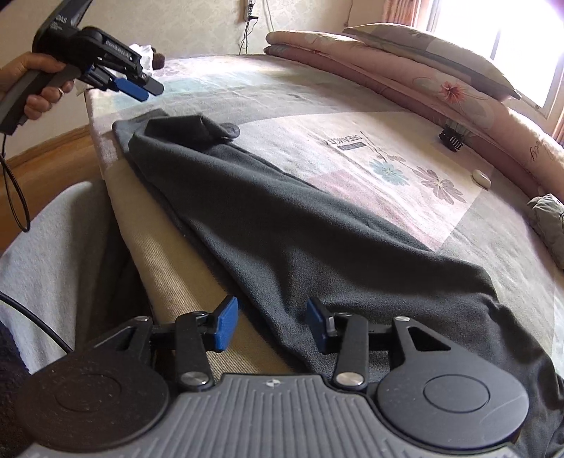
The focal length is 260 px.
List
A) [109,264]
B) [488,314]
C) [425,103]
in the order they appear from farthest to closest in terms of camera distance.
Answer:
[425,103], [109,264], [488,314]

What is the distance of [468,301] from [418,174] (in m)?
0.271

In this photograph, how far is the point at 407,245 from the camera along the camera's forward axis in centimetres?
22.6

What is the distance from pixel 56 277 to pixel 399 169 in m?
0.503

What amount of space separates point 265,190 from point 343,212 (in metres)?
0.072

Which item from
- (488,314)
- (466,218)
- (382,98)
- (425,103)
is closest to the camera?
(488,314)

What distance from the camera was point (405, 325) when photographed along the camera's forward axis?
8.4 centimetres

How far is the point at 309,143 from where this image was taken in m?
0.390

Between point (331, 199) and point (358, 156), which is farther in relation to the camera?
point (358, 156)

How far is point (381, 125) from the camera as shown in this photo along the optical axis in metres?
0.530

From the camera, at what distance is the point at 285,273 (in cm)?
19.8

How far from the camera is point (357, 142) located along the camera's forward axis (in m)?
0.432

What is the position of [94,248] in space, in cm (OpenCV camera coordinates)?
(-21.5, 0.8, 26.4)

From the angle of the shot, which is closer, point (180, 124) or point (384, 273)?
point (384, 273)

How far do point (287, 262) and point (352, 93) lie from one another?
739mm

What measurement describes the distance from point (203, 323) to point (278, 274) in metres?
0.099

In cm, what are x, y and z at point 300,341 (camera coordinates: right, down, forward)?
(1.8, 6.6, 16.5)

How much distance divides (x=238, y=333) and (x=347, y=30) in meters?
1.128

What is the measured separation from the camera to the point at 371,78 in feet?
2.659

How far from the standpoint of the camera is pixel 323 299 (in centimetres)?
18.8

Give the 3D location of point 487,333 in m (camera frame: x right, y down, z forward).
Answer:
(0.203, 0.086, 0.175)

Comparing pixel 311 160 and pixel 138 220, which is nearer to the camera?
pixel 138 220

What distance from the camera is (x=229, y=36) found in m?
1.430
